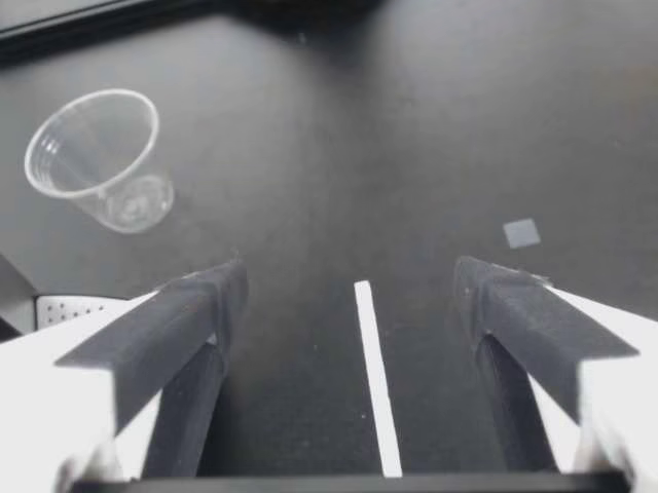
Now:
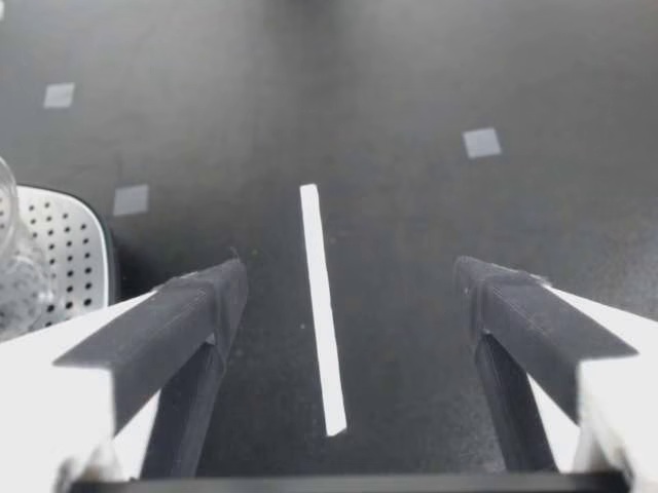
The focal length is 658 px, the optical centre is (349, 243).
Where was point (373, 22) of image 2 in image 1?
[413, 123]
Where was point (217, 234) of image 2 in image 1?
[280, 331]
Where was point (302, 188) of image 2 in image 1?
[356, 284]
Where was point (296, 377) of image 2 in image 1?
[359, 466]
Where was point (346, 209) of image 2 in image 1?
[398, 302]
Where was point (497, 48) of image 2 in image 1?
[530, 142]
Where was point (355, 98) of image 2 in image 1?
[400, 196]
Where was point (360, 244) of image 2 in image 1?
[412, 336]
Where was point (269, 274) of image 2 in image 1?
[330, 367]
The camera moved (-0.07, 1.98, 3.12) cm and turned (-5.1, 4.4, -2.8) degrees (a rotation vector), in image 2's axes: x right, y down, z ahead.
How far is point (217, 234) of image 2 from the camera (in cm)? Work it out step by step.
Same point in image 1: (280, 331)
Lens distortion: small
Corrected for the turn = (280, 331) rotated by (5.1, -4.4, 2.8) degrees = (226, 268)
Parallax in y = 268 - 234 = 34 px
Pixels from centre = 268 - 243 = 25 px
Depth = (focal length · move down - pixels from centre · move ahead) / parallax = (658 · 1.98 - 25 · 3.12) / 34 = (1302.84 - 78) / 34 = 1224.84 / 34 = 36.0 cm
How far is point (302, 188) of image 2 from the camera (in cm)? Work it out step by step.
Same point in image 1: (356, 284)
Lens distortion: small
Corrected for the turn = (356, 284) rotated by (5.1, -4.4, 2.8) degrees = (305, 224)
Parallax in y = 224 - 188 = 36 px
Pixels from centre = 224 - 243 = -19 px
Depth = (focal length · move down - pixels from centre · move ahead) / parallax = (658 · 1.98 - (-19) · 3.12) / 36 = (1302.84 - (-59.28)) / 36 = 1362.12 / 36 = 37.8 cm
